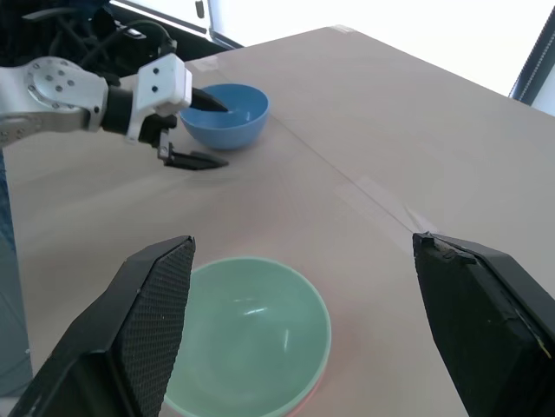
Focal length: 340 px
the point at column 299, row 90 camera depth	620 mm.
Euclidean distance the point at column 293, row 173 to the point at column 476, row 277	392 mm.
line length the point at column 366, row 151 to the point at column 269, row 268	279 mm.
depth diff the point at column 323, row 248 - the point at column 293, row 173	-88 mm.
